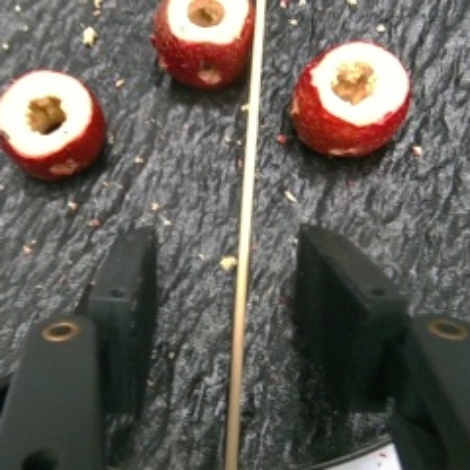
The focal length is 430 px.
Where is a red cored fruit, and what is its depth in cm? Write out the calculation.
Position in the image: (351, 98)
Endpoints: (292, 98), (410, 98)
Size in the image = 410 - 292 = 118 px
True size: about 3.0 cm
Distance from the camera = focal length * true size / size in the image = 430 * 3.0 / 118 = 10.9 cm
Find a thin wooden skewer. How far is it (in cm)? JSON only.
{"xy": [249, 161], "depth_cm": 12.8}
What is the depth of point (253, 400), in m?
0.104
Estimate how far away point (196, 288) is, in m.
0.119
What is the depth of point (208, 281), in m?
0.119
